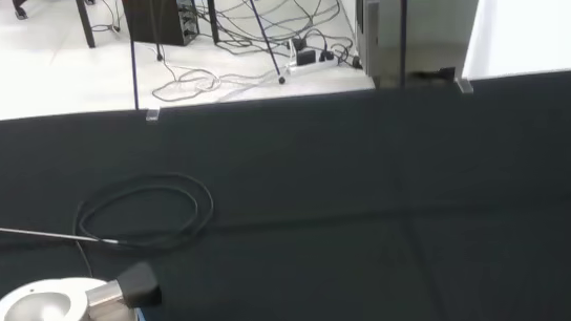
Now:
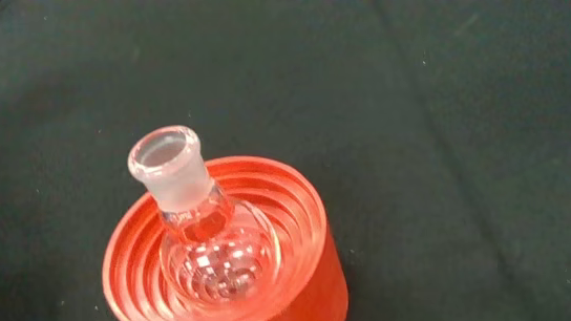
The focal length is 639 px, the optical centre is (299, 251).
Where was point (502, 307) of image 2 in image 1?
out of view
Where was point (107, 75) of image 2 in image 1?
[265, 305]
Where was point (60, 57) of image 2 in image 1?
[234, 285]
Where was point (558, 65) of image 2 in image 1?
out of view
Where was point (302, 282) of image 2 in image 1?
out of view
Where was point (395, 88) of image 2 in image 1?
out of view
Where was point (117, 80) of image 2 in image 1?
[271, 310]
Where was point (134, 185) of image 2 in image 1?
out of view
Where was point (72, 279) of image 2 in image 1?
out of view
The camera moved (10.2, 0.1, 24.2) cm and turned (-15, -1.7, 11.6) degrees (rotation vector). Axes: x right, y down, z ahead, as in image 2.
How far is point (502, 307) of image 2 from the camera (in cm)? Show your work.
In image 1: out of view, so can't triangulate
Depth ~ 27.0 cm
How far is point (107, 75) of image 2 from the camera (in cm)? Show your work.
In image 1: (265, 305)
Lens distortion: small
Corrected for the turn = (265, 305) rotated by (15, 1.7, -11.6) degrees = (278, 141)
Parallax in x = 278 - 107 = 171 px
Pixels from centre = 278 - 299 = -21 px
Depth = (focal length * move right - pixels from centre * move ahead) / parallax = (639 * 10.2 - (-21) * 24.2) / 171 = (6517.8 - (-508.2)) / 171 = 7026 / 171 = 41.1 cm
